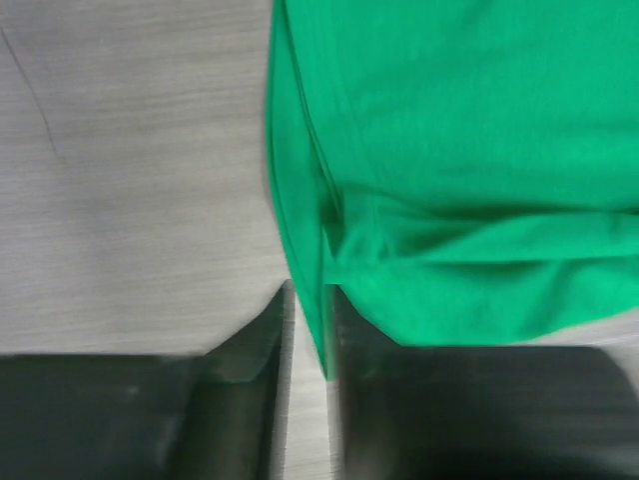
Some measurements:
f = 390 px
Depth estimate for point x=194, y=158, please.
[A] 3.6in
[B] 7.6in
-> B
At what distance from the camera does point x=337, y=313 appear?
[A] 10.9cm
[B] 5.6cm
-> A
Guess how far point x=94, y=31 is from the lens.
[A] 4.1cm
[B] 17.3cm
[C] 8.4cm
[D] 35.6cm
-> B
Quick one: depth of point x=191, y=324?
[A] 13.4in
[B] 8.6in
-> B
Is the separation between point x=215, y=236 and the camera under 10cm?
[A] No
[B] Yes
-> A
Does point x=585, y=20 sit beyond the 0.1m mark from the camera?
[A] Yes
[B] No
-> A
